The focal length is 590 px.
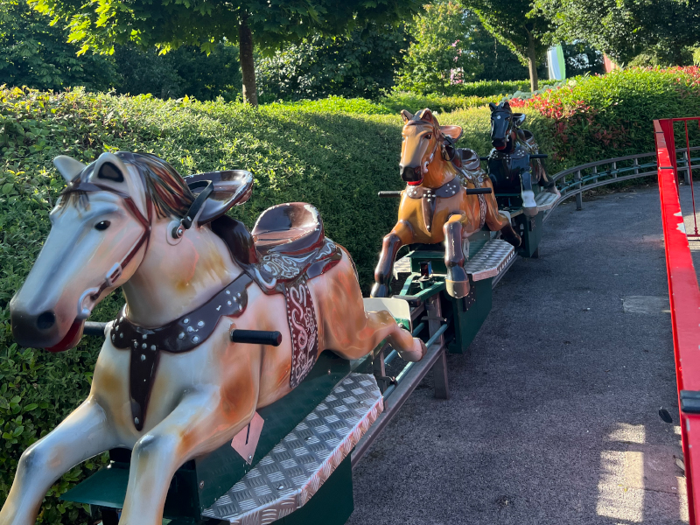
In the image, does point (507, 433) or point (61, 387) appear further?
point (507, 433)

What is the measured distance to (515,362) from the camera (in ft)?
16.4

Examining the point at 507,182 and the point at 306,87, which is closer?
the point at 507,182

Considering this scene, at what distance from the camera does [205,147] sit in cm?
444

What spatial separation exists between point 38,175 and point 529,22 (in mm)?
21865

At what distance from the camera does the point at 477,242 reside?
5.44 meters

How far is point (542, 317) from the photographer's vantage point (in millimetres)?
6039

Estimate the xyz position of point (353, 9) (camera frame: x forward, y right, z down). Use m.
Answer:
(7.07, 0.04, -3.05)

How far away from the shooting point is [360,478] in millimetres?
3584

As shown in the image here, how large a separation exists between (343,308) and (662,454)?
239cm

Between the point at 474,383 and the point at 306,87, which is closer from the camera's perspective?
the point at 474,383

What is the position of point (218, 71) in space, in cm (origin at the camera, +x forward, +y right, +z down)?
(2569, -575, -835)

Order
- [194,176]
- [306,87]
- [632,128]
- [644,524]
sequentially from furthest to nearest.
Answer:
[306,87] → [632,128] → [644,524] → [194,176]

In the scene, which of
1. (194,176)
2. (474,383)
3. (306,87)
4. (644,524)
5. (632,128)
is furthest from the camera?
(306,87)

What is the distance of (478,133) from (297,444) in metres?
7.22

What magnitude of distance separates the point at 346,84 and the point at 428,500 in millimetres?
16052

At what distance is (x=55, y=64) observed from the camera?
787 inches

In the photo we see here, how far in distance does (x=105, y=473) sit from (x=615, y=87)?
45.0 ft

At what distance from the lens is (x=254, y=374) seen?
186 centimetres

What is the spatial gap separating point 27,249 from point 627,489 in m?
3.31

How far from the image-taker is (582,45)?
23.2m

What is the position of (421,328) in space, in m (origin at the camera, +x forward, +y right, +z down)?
(4.27, 0.52, 0.48)

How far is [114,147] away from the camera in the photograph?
380cm
